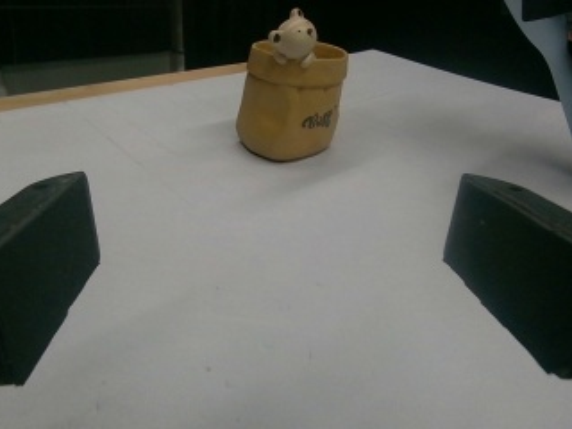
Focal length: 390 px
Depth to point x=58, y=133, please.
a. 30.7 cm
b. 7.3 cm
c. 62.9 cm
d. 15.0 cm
a.

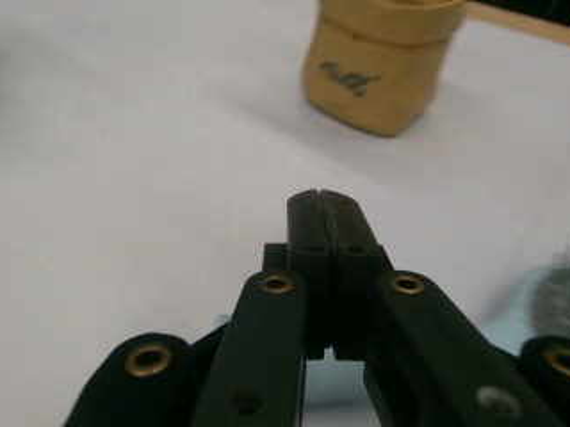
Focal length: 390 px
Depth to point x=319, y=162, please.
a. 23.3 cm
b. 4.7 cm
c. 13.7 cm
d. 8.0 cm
a.

